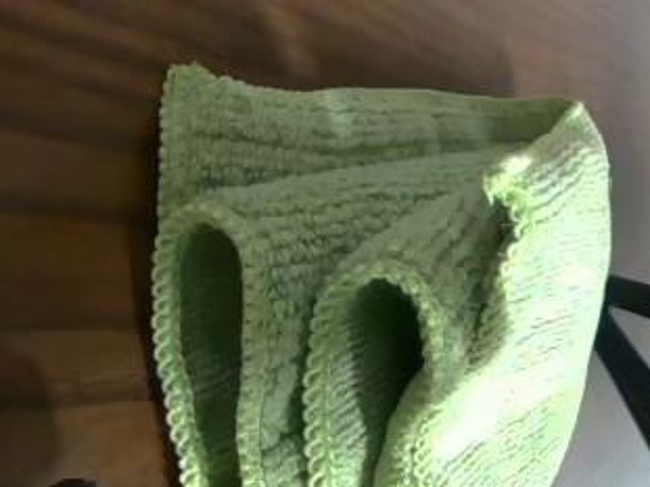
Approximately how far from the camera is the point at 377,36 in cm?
17.6

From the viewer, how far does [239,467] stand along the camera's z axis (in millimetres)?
125

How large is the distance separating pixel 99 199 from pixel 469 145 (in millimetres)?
119

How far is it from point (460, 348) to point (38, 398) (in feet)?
0.223

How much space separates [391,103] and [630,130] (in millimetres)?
272

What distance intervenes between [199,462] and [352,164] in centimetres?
7.2

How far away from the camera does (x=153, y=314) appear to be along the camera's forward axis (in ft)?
0.402

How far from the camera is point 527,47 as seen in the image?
258 mm

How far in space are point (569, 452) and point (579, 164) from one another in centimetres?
22.4

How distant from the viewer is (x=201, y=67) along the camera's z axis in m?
0.129

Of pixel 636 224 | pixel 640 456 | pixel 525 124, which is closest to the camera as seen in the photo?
pixel 525 124

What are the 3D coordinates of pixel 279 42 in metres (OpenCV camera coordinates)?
(-0.009, -0.043, 0.148)

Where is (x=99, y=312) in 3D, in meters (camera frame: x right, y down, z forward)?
(-0.037, 0.012, 0.115)

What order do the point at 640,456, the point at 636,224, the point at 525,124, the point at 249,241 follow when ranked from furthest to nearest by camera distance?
the point at 640,456, the point at 636,224, the point at 525,124, the point at 249,241

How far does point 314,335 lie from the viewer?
110mm

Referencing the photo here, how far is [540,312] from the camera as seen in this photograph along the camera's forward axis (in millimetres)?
145

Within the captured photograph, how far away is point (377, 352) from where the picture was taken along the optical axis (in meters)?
0.118

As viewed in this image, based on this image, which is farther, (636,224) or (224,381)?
(636,224)

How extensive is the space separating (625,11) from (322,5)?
279mm

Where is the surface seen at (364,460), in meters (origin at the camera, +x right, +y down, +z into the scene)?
(0.007, 0.039, 0.121)

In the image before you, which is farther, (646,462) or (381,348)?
(646,462)

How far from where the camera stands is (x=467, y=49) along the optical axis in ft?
0.711

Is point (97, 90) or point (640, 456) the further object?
point (640, 456)
